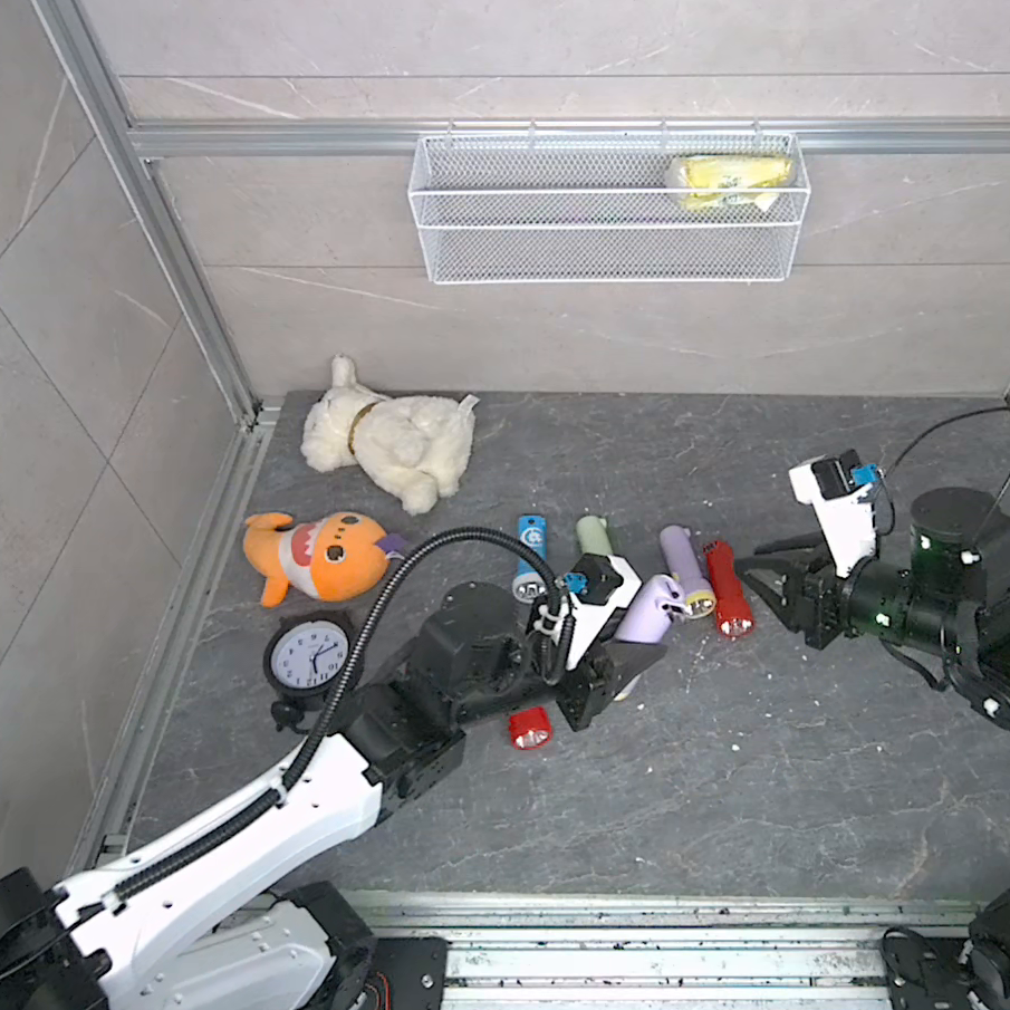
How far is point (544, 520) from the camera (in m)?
1.070
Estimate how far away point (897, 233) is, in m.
1.051
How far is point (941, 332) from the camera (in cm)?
118.0
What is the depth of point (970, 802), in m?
0.860
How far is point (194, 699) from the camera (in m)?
0.938
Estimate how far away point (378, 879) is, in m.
0.811
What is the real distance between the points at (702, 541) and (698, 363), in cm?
29.4
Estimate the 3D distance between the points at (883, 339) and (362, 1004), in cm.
102.7
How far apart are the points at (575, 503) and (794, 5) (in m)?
0.637
